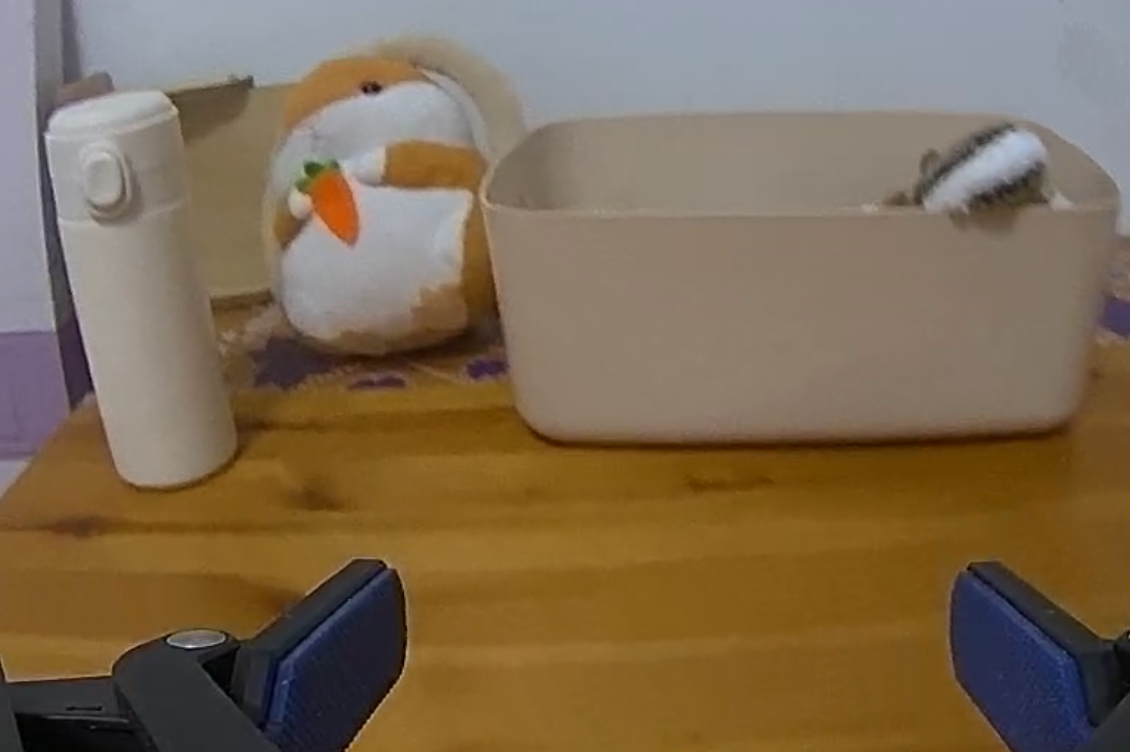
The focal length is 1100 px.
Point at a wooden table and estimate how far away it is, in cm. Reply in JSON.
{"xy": [685, 518], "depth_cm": 46.1}
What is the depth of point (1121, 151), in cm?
78.2
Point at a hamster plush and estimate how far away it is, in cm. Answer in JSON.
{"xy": [375, 220], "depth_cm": 56.8}
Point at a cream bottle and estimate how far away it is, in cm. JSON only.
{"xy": [139, 294], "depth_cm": 44.8}
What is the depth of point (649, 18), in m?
0.724
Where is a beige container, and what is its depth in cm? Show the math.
Location: (803, 308)
Edge pixels: (495, 282), (1109, 274)
Span in pixels = √((1109 - 495)² + (282 - 274)²) = 614 px
Real span ≈ 27.7 cm
Depth = focal length · real span / span in pixels = 1100 · 27.7 / 614 = 49.6 cm
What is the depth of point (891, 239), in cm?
45.5
